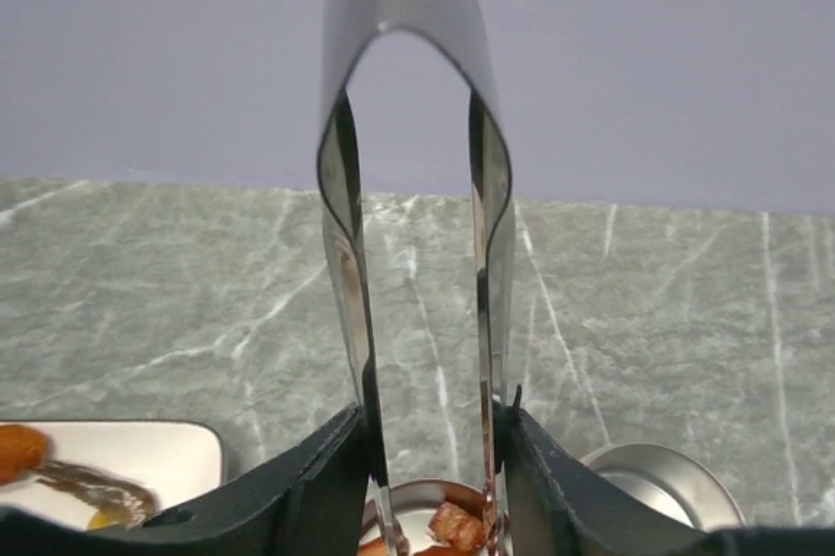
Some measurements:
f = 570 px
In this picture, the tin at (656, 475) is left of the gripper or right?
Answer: right
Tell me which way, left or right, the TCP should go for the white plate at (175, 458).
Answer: left
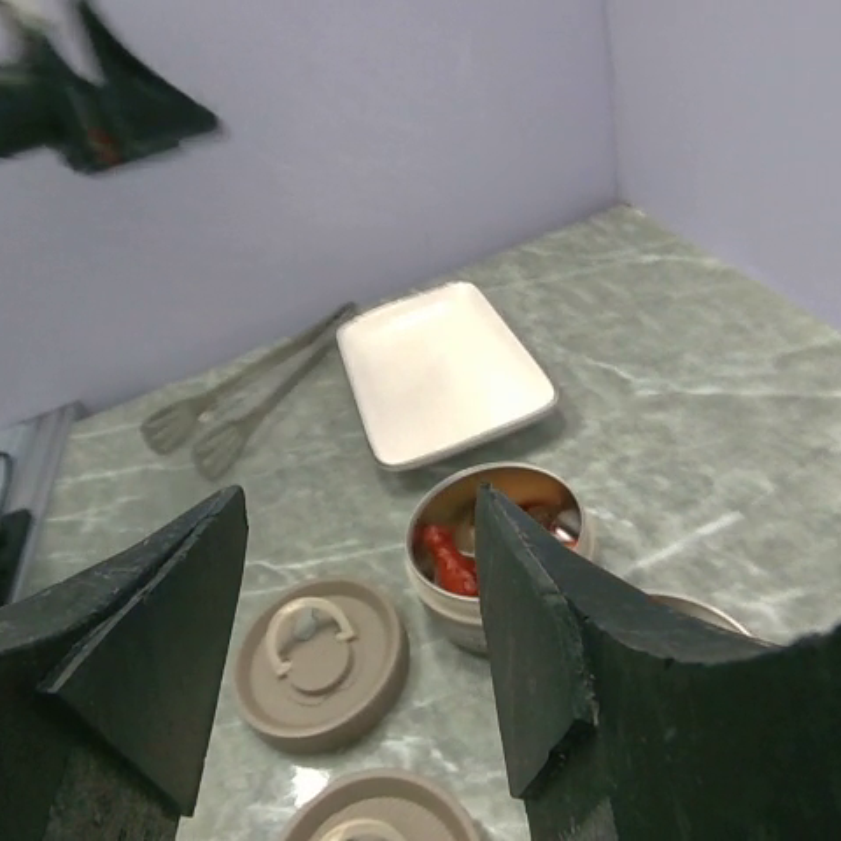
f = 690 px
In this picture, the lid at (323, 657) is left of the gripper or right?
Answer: left
